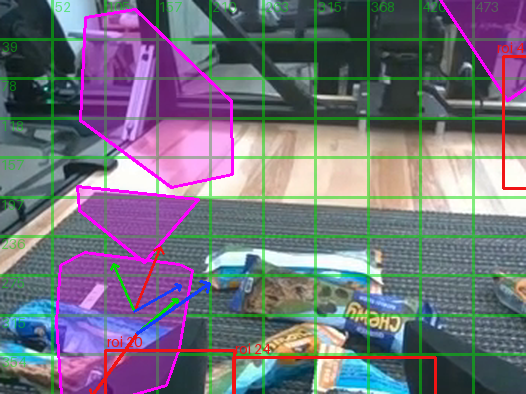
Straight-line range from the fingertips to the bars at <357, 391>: 155 millimeters.
